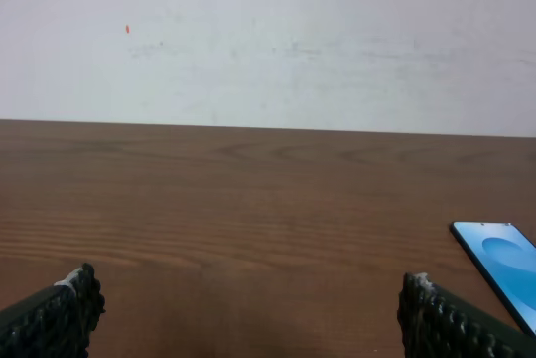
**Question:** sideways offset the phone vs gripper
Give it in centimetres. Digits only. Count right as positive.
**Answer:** 26.3

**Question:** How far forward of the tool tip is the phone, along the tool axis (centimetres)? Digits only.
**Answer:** 16.3

